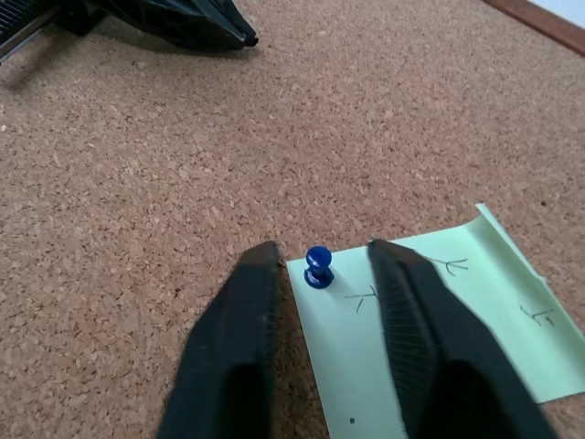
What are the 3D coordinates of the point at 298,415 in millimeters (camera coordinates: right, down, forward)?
(2, 47, 85)

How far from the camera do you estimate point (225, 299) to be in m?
0.072

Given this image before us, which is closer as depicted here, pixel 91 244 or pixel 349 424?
pixel 349 424

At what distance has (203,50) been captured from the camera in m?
0.162

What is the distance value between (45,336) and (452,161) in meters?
0.139

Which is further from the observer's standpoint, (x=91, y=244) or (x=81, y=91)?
(x=81, y=91)

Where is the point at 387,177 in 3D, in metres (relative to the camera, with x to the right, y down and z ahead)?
(0.034, -0.014, 0.126)

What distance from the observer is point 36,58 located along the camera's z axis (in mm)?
155

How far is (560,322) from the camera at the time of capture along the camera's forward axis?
3.87 inches

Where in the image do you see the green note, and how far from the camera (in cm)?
[494, 313], 10.0 cm

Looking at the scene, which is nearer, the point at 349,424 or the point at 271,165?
the point at 349,424

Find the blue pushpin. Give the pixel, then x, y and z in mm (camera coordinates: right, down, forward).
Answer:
(317, 265), at (8, 12, 94)

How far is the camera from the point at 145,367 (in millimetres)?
90

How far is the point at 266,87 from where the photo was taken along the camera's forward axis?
0.150m

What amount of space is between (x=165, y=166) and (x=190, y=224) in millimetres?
26

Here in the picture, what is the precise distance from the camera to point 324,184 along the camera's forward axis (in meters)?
0.123

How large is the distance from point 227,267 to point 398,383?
55 millimetres

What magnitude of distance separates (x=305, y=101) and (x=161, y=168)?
2.48 inches

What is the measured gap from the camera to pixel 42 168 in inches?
4.83
